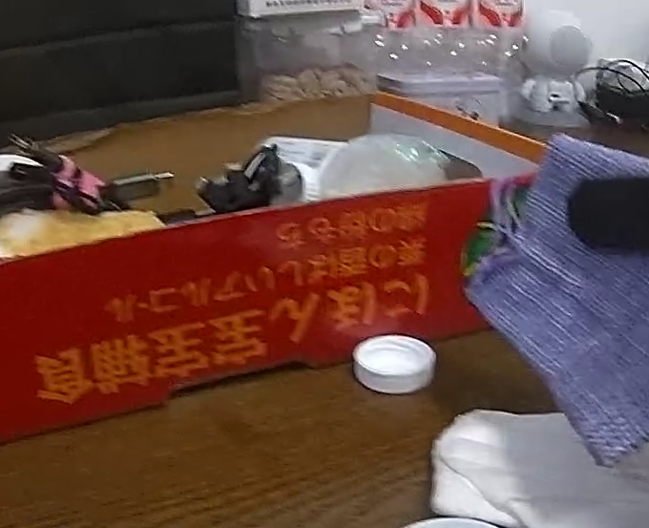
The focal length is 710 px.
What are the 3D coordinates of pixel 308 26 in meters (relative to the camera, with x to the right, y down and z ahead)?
(-0.015, -0.200, 0.578)

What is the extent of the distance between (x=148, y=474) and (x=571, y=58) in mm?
682

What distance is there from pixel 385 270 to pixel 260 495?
102mm

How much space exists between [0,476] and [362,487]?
0.127 metres

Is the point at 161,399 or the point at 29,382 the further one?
the point at 161,399

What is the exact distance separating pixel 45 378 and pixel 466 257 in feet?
0.558

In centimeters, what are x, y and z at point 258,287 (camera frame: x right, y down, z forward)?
(-2.4, 0.8, 25.7)

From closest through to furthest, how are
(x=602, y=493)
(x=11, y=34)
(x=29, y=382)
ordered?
(x=602, y=493) < (x=29, y=382) < (x=11, y=34)

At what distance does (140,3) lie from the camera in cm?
56.3

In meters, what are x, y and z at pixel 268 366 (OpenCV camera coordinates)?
(-0.022, 0.039, 0.273)

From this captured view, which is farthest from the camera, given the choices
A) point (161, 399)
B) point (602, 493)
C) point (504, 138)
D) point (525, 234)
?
point (504, 138)

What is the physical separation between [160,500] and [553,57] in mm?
678

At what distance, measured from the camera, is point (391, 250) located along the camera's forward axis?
0.896 feet

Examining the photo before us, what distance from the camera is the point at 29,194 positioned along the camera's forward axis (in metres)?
0.309

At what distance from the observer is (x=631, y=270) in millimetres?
181

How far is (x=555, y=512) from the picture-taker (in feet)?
0.586

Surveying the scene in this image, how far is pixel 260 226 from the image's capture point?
248 mm

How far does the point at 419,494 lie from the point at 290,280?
92 mm

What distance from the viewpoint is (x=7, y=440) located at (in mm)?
241

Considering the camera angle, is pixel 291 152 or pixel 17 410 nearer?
pixel 17 410

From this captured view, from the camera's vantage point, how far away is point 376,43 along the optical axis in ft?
1.997

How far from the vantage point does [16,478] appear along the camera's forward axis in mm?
224

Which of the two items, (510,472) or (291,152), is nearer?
(510,472)
